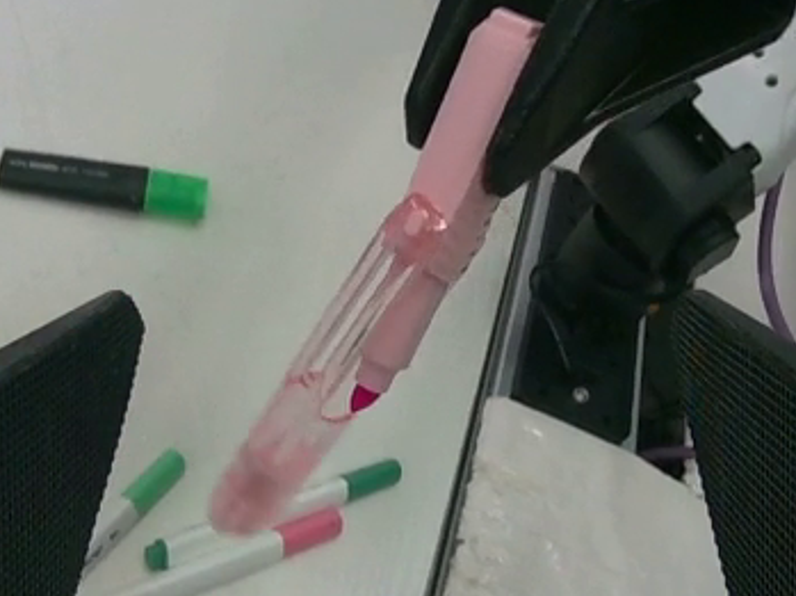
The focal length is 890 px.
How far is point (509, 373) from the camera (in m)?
0.496
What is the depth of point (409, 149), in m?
0.593
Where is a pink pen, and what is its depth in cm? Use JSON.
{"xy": [368, 336], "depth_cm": 15.9}
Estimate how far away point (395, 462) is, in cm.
43.1
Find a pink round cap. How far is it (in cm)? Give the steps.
Position in the image: (311, 530)
Endpoints: (283, 541), (340, 519)
Apparent span = √((340 − 283)² + (541 − 519)²) = 61 px
Actual span ≈ 2.7 cm
Depth = focal length × actual span ÷ apparent span = 890 × 2.7 ÷ 61 = 39.4 cm
